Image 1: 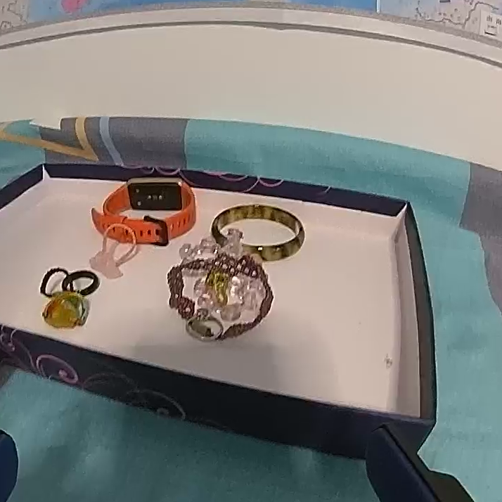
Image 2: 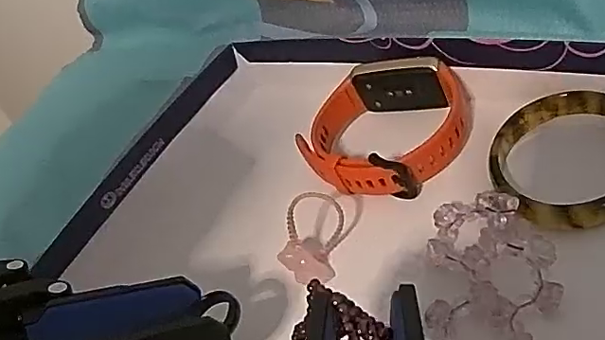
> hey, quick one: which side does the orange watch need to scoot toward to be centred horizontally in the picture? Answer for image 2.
left
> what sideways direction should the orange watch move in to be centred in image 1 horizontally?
right
